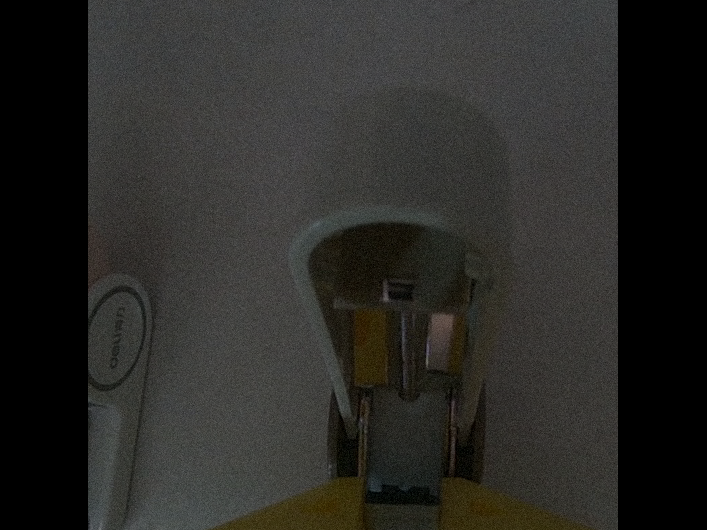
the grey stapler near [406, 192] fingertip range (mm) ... 63
